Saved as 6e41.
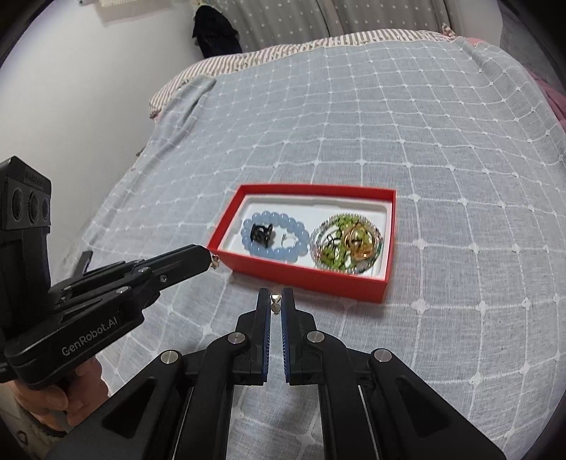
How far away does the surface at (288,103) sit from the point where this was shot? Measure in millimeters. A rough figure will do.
549
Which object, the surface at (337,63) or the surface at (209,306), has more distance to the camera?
surface at (337,63)
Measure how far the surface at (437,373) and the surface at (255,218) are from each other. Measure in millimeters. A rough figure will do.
245
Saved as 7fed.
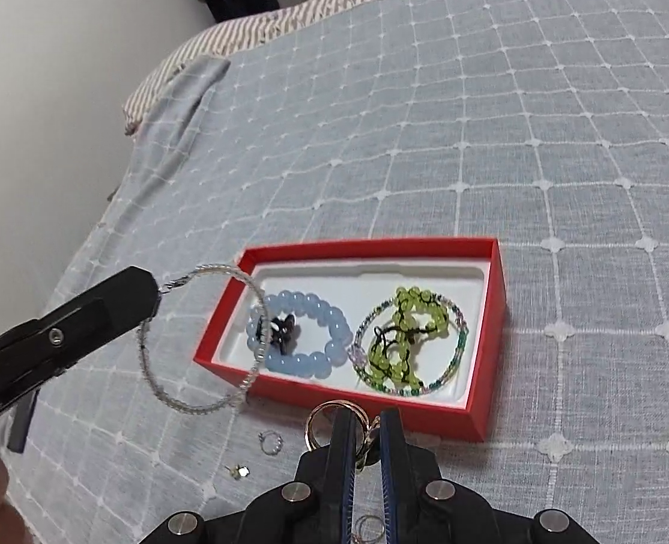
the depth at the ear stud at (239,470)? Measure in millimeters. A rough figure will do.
219
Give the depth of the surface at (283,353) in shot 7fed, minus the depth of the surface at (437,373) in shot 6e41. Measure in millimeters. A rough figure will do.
97
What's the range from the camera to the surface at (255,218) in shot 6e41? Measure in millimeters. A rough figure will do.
243
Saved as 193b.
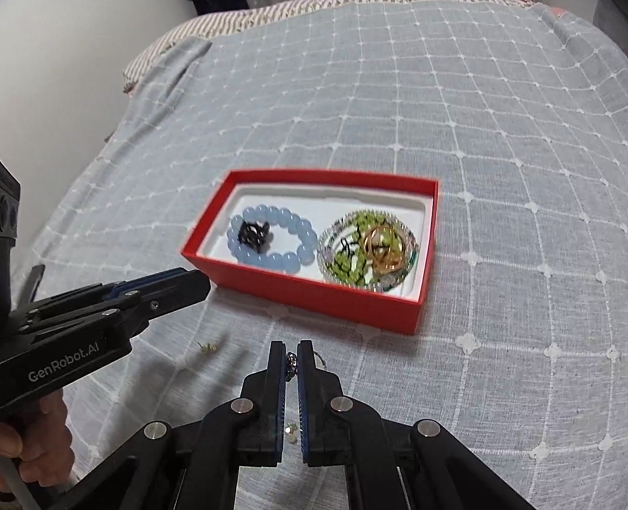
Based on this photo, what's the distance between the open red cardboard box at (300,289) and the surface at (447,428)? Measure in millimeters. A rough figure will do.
131
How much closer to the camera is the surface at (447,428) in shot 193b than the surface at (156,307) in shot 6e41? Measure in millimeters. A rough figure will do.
136
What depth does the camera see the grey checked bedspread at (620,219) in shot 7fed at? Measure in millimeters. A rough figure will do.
210
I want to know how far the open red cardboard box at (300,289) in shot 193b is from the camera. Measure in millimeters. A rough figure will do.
177
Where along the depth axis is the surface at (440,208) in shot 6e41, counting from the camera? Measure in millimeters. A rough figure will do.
209
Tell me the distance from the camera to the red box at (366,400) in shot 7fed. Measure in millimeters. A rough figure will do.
156
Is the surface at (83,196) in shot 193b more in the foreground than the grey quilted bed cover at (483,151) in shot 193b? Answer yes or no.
no
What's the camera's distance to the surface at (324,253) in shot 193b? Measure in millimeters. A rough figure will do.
192
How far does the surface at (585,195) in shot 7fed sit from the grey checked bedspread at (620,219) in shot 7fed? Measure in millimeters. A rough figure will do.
37
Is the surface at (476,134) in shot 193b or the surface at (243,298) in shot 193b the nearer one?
surface at (243,298) in shot 193b
